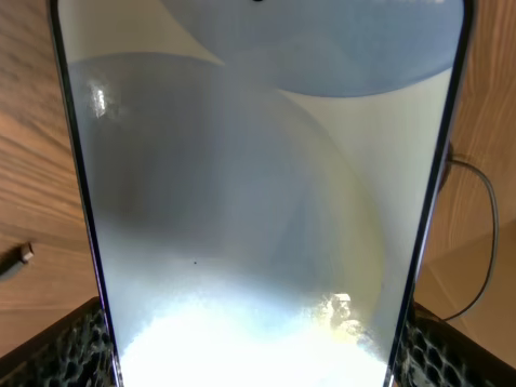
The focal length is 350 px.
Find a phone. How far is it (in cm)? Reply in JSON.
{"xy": [261, 107], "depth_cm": 6.4}
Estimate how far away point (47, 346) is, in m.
0.066
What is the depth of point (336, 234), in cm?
7.4
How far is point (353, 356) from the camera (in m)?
0.085
